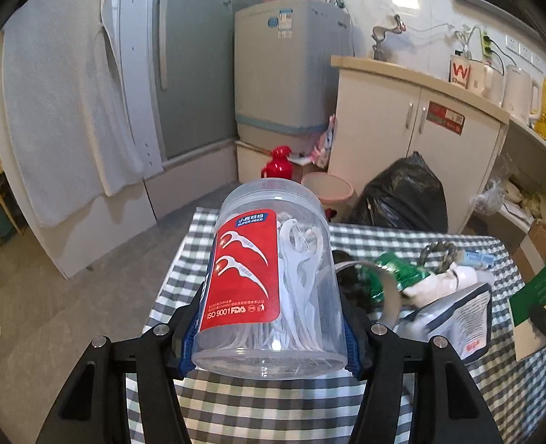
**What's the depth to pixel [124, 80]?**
Looks like 25.0 inches.

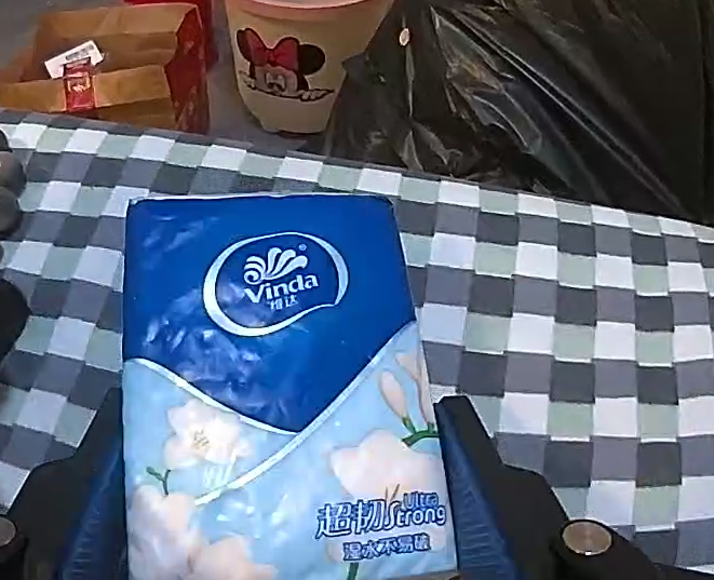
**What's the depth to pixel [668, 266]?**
Looks like 6.1 inches.

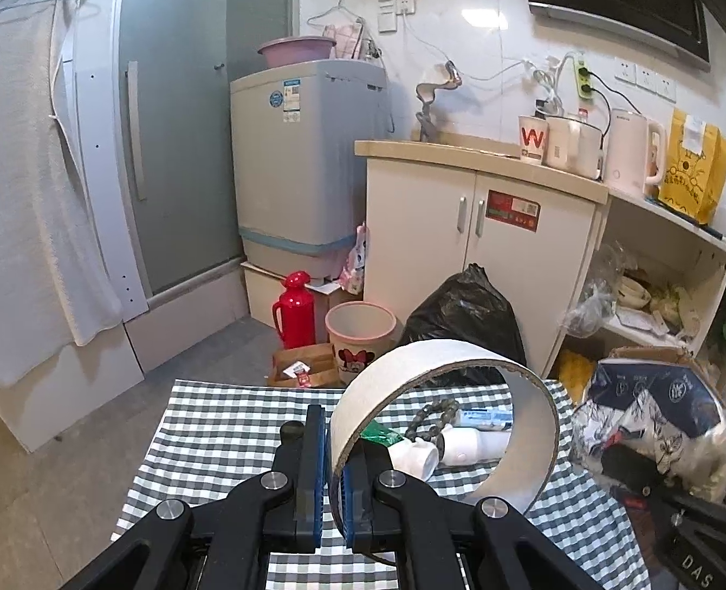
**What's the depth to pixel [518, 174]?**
Looks like 29.4 inches.

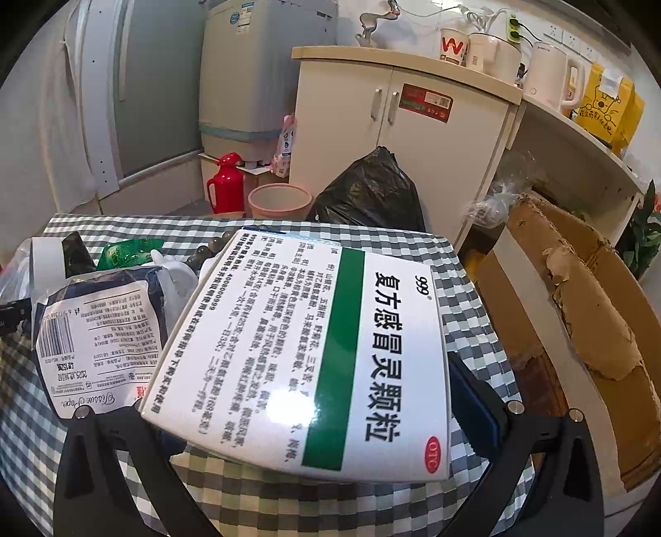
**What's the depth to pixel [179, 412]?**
Looks like 2.0 inches.

